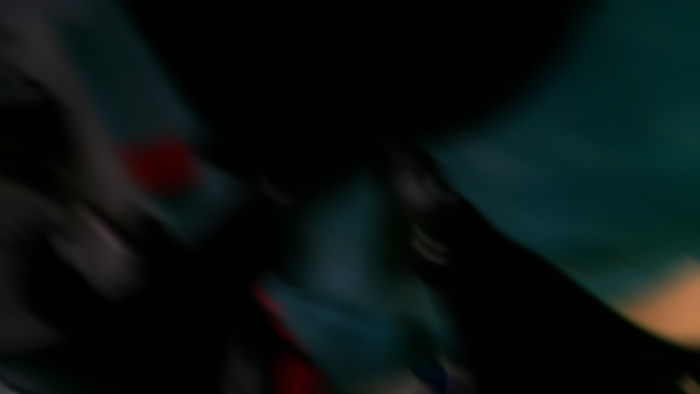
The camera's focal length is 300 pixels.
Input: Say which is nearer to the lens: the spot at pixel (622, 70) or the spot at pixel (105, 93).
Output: The spot at pixel (622, 70)
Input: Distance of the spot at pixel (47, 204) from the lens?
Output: 19.1 in
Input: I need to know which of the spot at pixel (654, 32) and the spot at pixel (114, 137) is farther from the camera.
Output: The spot at pixel (114, 137)
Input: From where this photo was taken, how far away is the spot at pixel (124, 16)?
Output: 7.1 in
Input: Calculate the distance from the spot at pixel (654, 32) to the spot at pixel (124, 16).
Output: 9.9 in
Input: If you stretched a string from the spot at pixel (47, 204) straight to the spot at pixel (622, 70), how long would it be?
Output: 28.1 in
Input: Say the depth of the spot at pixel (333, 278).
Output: 6.7 in
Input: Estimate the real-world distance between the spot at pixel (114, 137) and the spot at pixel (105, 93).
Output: 1.6 in
